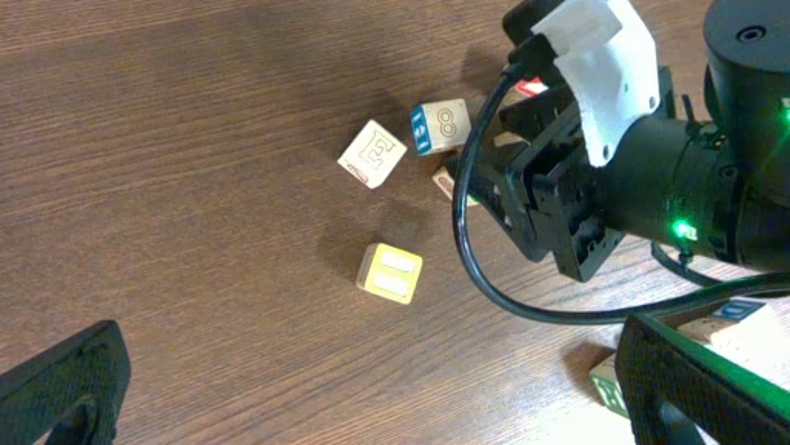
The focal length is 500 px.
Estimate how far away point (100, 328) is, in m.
0.09
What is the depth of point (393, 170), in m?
0.35
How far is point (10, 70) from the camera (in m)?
0.30
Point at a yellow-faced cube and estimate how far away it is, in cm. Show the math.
Location: (390, 267)
Edge pixels: (361, 263), (415, 281)
Apparent size = √((415 - 361)² + (281 - 263)²) = 57 px
True size ≈ 3.5 cm
Distance = focal length · true size / apparent size = 500 · 3.5 / 57 = 30.7 cm
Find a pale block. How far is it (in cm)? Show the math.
Location: (371, 154)
Edge pixels: (356, 176), (390, 134)
Apparent size = √((390 - 356)² + (176 - 134)²) = 54 px
True size ≈ 3.4 cm
Distance = focal length · true size / apparent size = 500 · 3.4 / 54 = 31.5 cm
